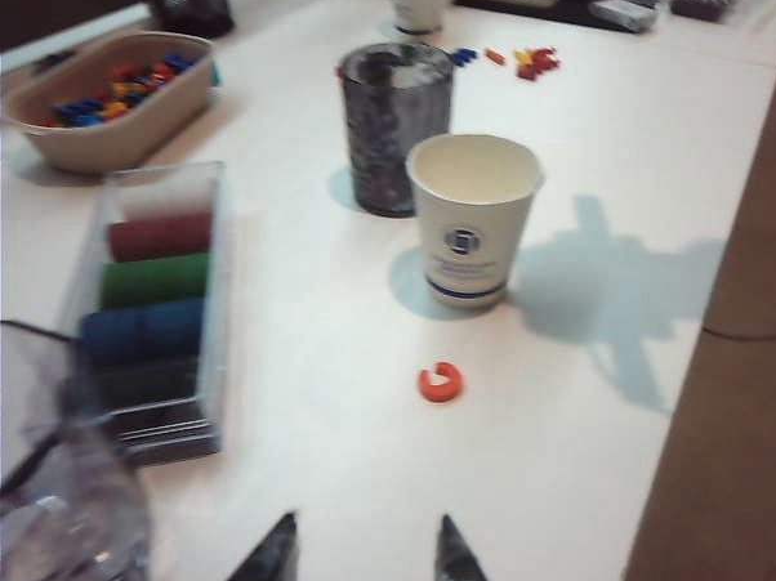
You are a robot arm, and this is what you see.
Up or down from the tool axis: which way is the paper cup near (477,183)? down
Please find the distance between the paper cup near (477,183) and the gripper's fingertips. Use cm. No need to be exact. 29 centimetres
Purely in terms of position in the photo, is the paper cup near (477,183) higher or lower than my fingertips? higher
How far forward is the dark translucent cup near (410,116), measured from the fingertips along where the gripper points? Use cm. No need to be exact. 32 centimetres
